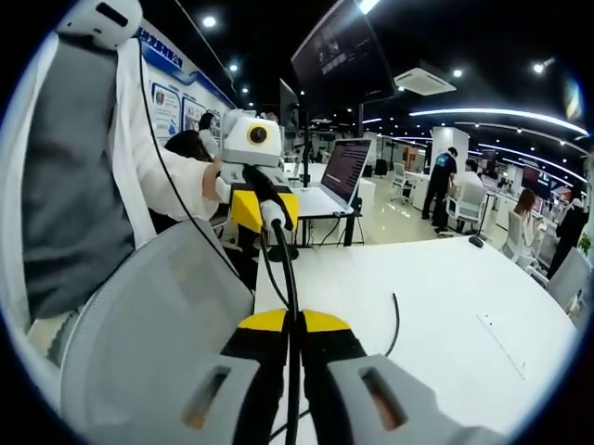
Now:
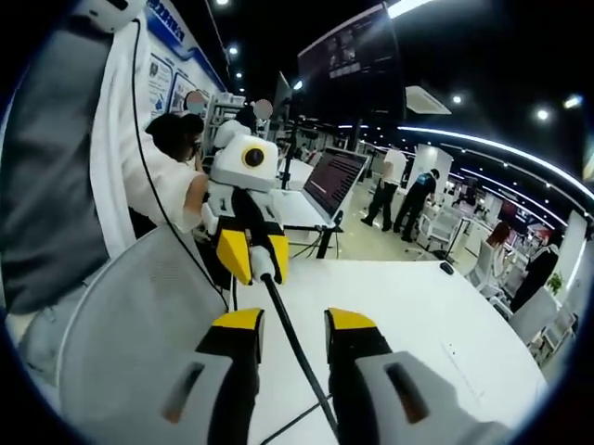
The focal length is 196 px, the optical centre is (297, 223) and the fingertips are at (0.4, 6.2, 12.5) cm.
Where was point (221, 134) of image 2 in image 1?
[225, 122]
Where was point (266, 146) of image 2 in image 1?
[268, 124]
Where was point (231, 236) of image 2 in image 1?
[243, 195]
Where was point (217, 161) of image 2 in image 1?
[225, 144]
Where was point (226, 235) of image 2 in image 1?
[239, 194]
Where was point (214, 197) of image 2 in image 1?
[226, 172]
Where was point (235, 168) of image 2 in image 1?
[242, 147]
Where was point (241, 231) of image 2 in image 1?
[252, 190]
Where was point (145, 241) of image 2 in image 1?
[168, 233]
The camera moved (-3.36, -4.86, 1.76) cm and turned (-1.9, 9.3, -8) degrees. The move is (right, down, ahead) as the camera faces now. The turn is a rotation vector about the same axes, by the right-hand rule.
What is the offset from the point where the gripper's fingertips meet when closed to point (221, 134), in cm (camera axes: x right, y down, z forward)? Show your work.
In image 1: (225, 122)
Lens distortion: too large to triangulate
Depth ≈ 20.7 cm
Right of the camera ≈ -9.2 cm
Down from the camera ≈ -10.7 cm
From the fingertips = (right, down, depth) - fingertips = (-9.2, -10.7, 20.7) - (0.4, 6.2, 12.5) = (-9.6, -16.9, 8.2) cm
Would the fingertips close on that exact spot? no
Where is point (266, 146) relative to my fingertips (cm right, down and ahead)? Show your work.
In image 1: (268, 124)
Lens distortion: too large to triangulate
Depth ≈ 20.9 cm
Right of the camera ≈ -3.5 cm
Down from the camera ≈ -8.7 cm
From the fingertips = (right, down, depth) - fingertips = (-3.5, -8.7, 20.9) - (0.4, 6.2, 12.5) = (-3.9, -14.9, 8.4) cm
Would the fingertips close on that exact spot? no
